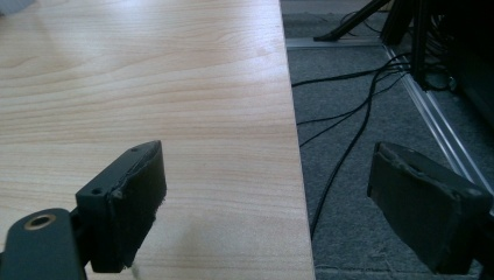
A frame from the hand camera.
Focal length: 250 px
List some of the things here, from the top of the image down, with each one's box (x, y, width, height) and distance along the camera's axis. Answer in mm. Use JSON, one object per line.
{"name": "black metal stand", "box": [313, 0, 118, 89], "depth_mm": 1151}
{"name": "black cable", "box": [310, 55, 93, 184], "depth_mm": 1087}
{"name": "black cable", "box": [291, 63, 118, 25], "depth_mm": 1203}

